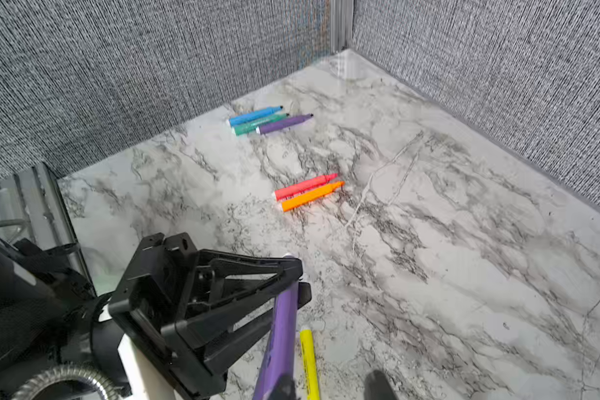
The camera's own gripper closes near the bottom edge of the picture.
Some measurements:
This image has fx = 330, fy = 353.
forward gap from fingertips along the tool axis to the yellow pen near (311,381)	20.2 centimetres
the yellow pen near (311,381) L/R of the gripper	left
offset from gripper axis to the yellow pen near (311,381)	2.8 centimetres to the left, 26.0 centimetres down
